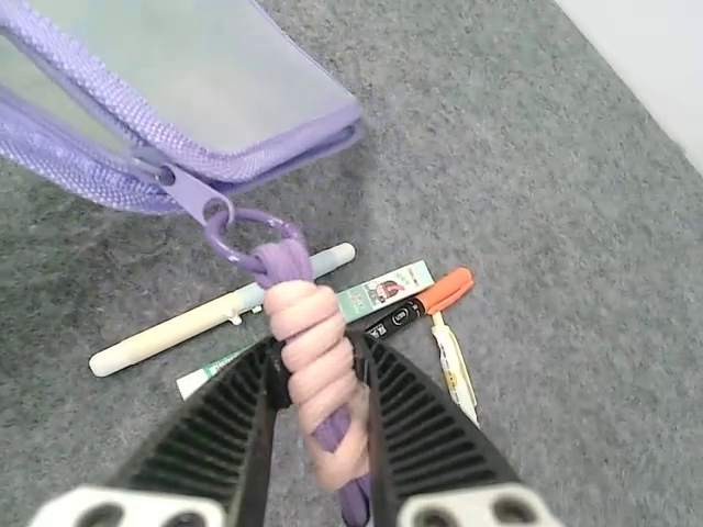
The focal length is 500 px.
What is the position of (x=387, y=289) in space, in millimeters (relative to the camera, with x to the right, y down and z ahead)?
(23, 18, 282)

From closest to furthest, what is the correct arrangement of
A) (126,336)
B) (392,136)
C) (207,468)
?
(207,468), (126,336), (392,136)

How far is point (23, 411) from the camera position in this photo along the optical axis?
0.734ft

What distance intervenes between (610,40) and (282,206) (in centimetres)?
31.7

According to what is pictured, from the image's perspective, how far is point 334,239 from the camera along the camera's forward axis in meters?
0.29

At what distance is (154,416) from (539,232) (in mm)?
263

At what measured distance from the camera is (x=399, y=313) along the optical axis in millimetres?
282

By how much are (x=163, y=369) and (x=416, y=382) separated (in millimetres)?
173

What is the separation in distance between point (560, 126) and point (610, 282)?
0.12 metres

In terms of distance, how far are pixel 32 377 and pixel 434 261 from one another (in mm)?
220

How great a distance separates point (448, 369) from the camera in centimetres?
28.2

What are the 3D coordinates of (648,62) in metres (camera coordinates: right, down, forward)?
(0.241, -0.157, 0.398)

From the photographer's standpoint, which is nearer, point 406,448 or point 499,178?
point 406,448

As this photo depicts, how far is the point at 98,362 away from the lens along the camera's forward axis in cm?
23.0

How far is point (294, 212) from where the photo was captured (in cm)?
29.2

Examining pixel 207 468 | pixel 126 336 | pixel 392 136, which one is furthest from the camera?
pixel 392 136

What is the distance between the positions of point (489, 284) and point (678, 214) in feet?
0.65

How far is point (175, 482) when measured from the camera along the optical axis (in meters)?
0.08

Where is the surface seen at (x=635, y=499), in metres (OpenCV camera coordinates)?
(0.172, 0.143, 0.295)

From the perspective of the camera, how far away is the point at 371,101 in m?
0.34

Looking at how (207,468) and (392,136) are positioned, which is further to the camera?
(392,136)

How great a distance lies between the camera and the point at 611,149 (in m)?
0.39

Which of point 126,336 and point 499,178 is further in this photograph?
point 499,178
